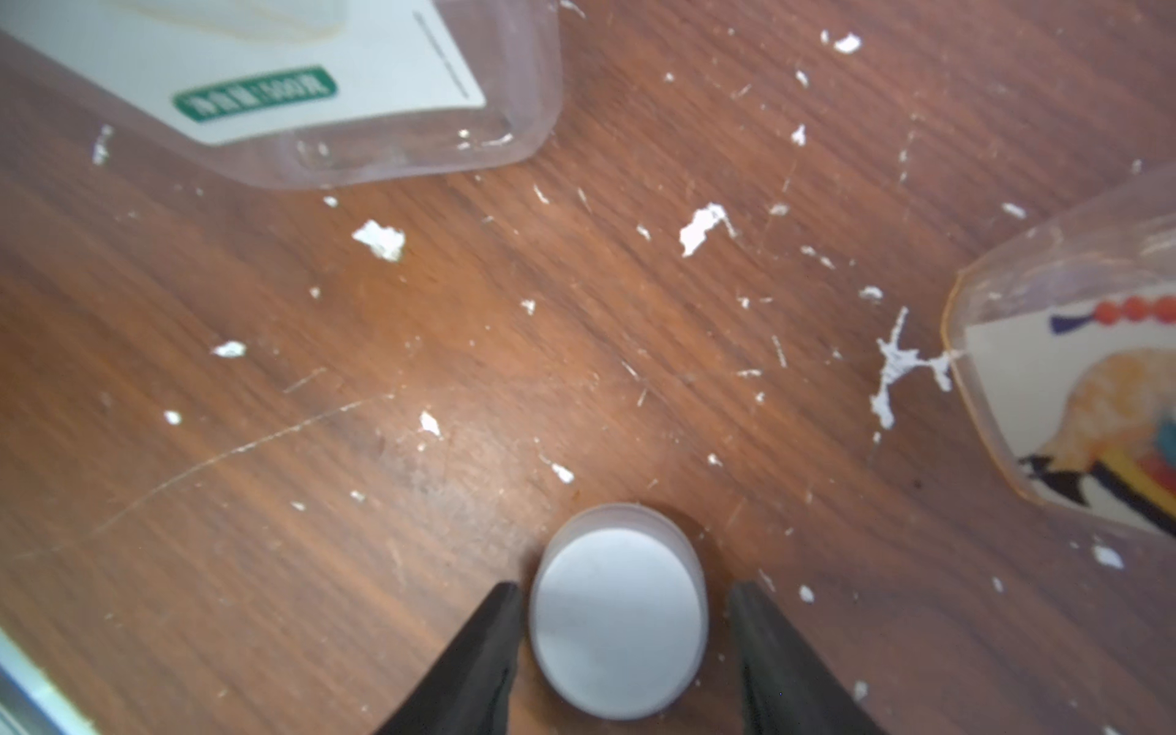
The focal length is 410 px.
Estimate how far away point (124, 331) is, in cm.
11.5
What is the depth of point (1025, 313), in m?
0.081
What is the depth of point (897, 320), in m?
0.107
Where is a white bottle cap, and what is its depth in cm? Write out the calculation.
Pixel: (618, 593)
Endpoints: (530, 611), (707, 611)
Apparent size = 707 - 530 = 177 px
Physical size ≈ 3.9 cm
Distance = focal length × physical size / apparent size = 410 × 3.9 / 177 = 9.0 cm
